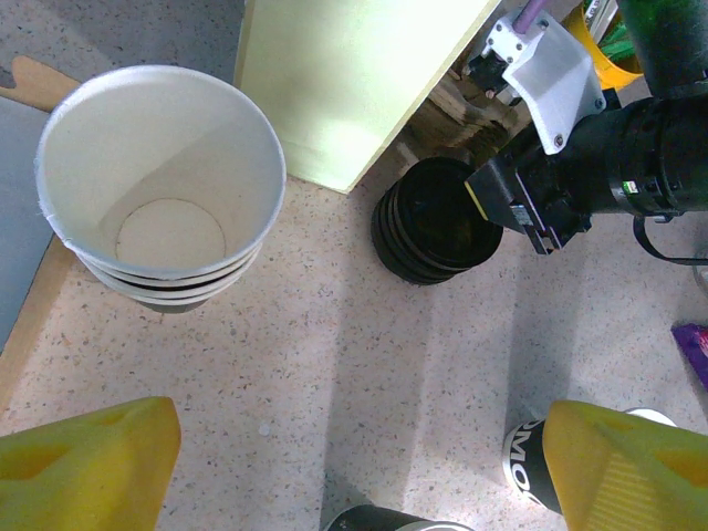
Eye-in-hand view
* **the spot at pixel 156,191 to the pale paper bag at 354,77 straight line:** 13.3 centimeters
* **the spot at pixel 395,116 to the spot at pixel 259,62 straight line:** 8.7 centimeters
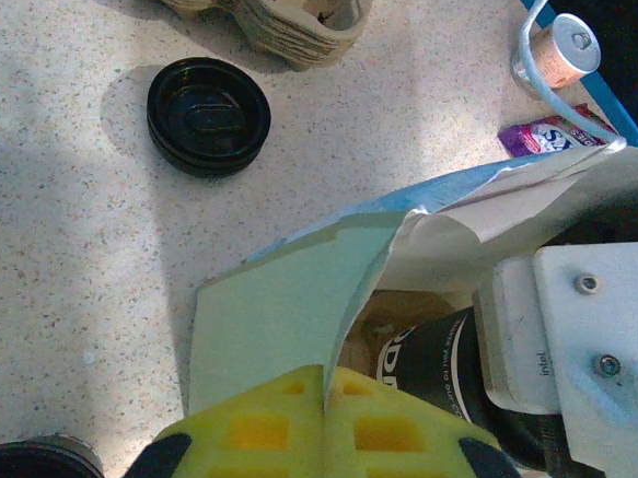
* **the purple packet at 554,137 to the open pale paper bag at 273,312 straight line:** 42.9 centimeters
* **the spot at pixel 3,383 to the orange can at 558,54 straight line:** 58.4 centimeters
